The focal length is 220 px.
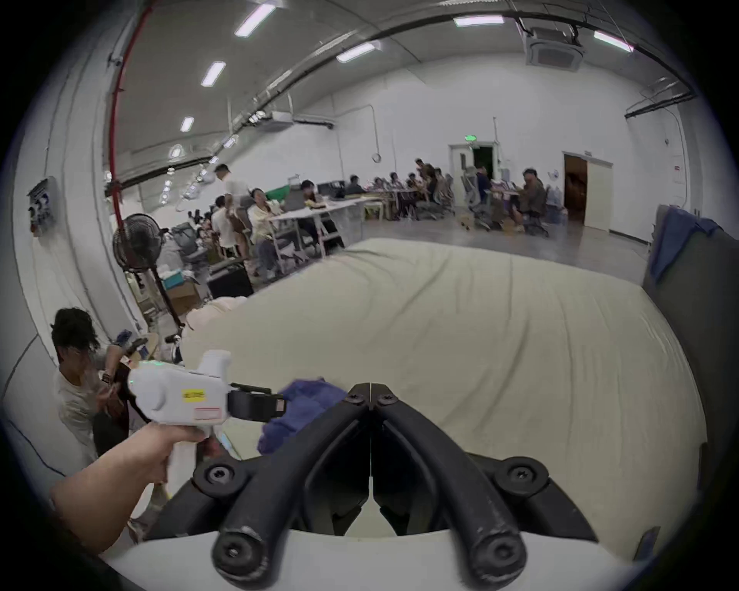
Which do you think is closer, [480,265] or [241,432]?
[241,432]

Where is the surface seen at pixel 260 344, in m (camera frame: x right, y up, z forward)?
(-0.349, -0.155, 0.637)

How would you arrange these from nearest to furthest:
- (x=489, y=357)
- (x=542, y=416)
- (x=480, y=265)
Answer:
1. (x=542, y=416)
2. (x=489, y=357)
3. (x=480, y=265)

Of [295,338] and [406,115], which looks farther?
[406,115]

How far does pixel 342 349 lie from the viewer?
580 millimetres

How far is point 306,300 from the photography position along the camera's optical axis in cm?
85.0

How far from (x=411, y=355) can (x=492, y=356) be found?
209mm

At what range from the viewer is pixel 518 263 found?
927 mm

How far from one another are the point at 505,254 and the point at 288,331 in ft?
3.747

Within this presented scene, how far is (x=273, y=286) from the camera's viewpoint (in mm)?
1030

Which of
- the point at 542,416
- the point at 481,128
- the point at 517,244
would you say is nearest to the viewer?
the point at 542,416

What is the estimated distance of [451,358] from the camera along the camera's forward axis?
19.61 inches

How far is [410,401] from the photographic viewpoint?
41.4 centimetres

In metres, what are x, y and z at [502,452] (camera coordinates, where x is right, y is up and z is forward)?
(0.235, -0.278, 0.274)

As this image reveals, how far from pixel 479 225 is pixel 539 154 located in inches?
149.31

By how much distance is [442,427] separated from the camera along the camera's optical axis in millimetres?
350

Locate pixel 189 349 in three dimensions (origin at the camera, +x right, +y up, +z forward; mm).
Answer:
(-692, -207, 639)

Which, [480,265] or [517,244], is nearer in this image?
[480,265]

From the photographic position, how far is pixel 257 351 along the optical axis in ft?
1.994

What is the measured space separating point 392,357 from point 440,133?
7172mm

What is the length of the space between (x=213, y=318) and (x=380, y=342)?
782mm

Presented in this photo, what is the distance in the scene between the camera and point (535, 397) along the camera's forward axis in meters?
0.348

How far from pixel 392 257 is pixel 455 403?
0.864m
